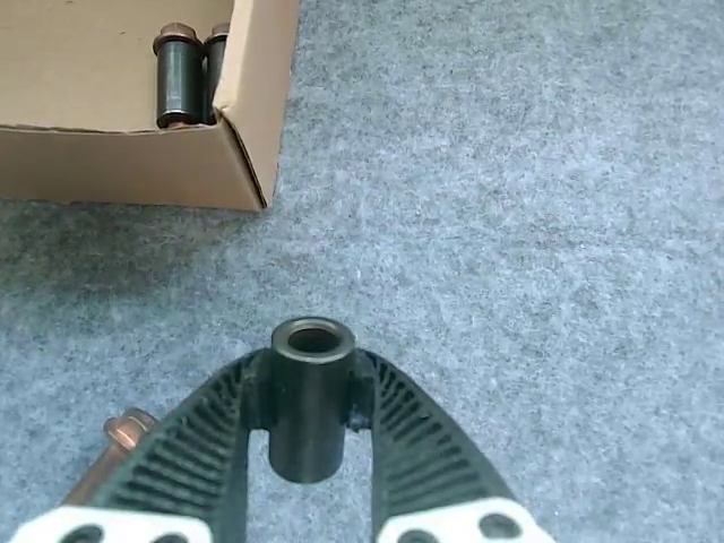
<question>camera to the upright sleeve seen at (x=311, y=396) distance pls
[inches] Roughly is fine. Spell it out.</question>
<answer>Four inches.</answer>
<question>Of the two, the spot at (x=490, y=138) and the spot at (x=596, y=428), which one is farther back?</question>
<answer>The spot at (x=490, y=138).</answer>
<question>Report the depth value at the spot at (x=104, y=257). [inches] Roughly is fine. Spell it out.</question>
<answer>Eight inches.</answer>
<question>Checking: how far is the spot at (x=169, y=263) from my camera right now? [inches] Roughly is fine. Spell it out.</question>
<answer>Eight inches.</answer>
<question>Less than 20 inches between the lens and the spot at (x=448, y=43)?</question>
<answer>Yes.</answer>
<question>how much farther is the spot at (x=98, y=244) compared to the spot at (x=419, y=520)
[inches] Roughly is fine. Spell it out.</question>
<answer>Five inches.</answer>
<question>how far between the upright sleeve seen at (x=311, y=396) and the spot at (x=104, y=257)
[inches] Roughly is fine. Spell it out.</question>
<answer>Five inches.</answer>
